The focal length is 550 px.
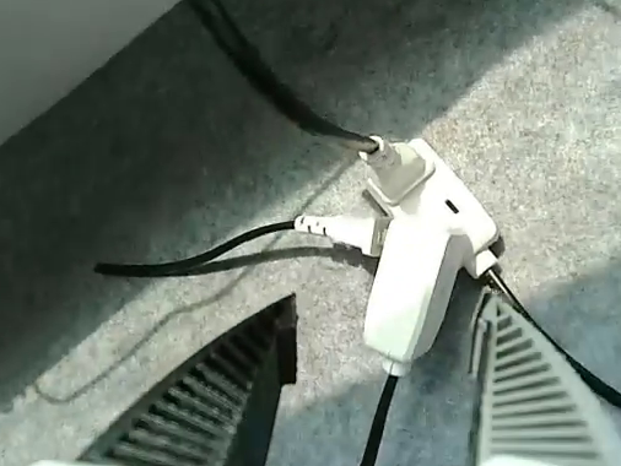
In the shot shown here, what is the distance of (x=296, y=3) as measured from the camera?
25.4 cm

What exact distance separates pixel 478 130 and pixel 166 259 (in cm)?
15.4

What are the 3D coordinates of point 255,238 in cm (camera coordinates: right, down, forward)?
(-2.5, 0.3, 25.2)

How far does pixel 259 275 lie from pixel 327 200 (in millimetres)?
45

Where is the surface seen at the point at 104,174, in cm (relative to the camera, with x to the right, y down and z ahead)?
(-10.5, -3.0, 28.8)

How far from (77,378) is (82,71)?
0.520 ft

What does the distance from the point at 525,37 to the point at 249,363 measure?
0.17m

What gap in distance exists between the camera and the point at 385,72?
0.23 m

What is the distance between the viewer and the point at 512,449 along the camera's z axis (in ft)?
0.27

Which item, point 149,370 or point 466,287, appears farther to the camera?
point 149,370

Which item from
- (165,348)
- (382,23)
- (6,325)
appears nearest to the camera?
(382,23)

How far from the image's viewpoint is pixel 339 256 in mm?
235

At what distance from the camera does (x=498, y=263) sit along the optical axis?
0.690ft

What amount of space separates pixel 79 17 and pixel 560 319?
0.25m

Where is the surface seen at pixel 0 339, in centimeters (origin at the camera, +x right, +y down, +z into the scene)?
(-16.6, 5.7, 30.3)

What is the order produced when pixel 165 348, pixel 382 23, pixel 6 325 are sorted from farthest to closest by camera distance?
1. pixel 6 325
2. pixel 165 348
3. pixel 382 23

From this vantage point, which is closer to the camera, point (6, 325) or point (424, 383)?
point (424, 383)

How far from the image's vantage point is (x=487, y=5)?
22.1cm

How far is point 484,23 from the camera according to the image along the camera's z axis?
0.22 m

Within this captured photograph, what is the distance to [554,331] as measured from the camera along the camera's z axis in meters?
0.20

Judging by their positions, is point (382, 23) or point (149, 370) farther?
point (149, 370)

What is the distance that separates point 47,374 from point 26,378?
0.046 feet

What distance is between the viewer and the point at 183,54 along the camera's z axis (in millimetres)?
276
